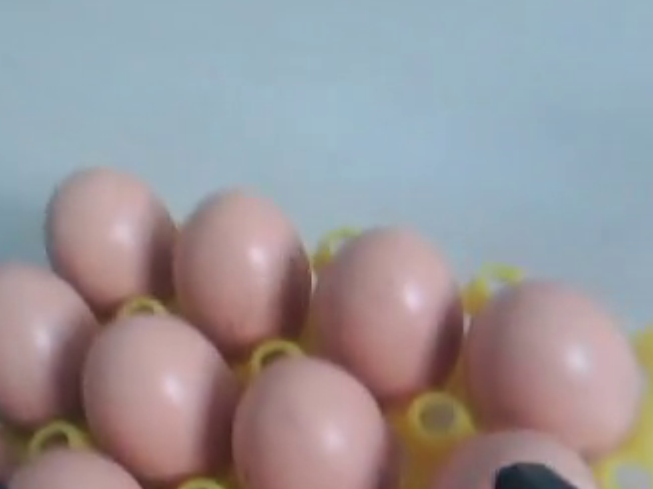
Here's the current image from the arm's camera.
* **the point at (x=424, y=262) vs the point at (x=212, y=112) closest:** The point at (x=424, y=262)
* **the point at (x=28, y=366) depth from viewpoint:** 270mm
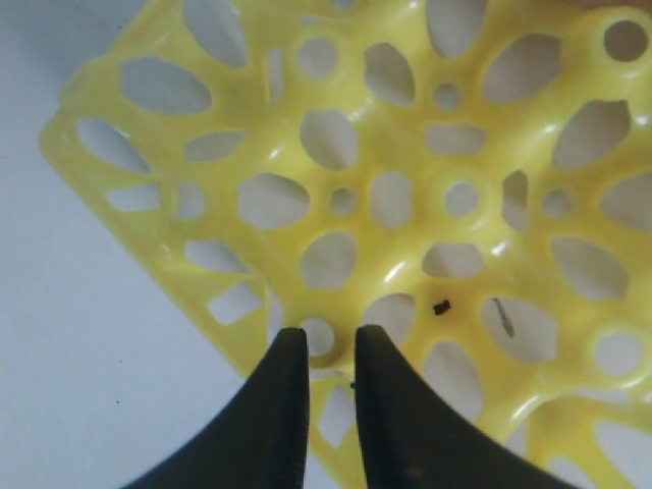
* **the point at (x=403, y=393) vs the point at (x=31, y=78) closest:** The point at (x=403, y=393)
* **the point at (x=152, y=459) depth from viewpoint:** 190mm
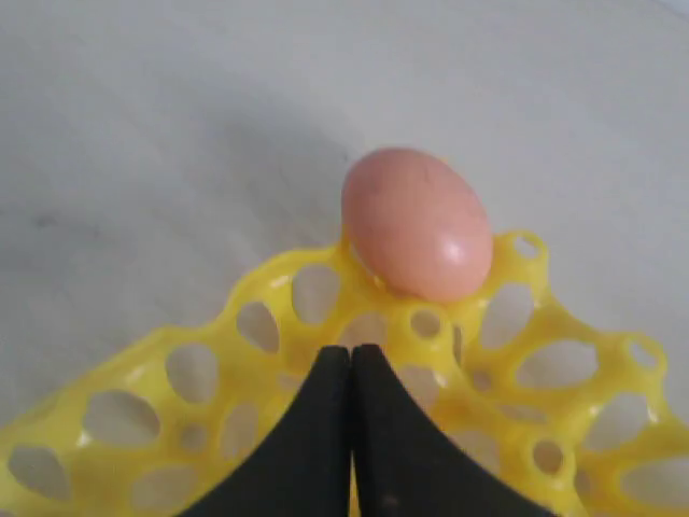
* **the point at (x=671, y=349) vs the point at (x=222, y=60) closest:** The point at (x=671, y=349)
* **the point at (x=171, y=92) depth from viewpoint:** 259mm
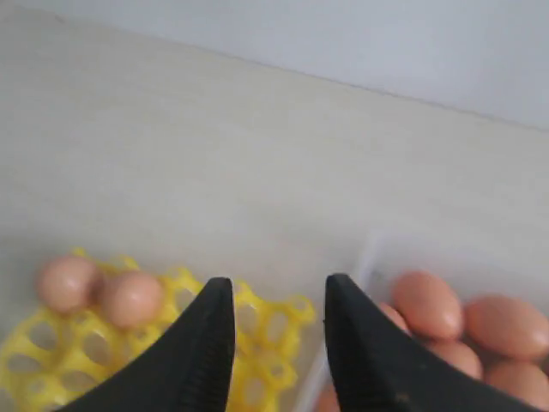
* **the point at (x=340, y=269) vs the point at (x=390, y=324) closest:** The point at (x=390, y=324)
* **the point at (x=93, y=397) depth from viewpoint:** 65mm
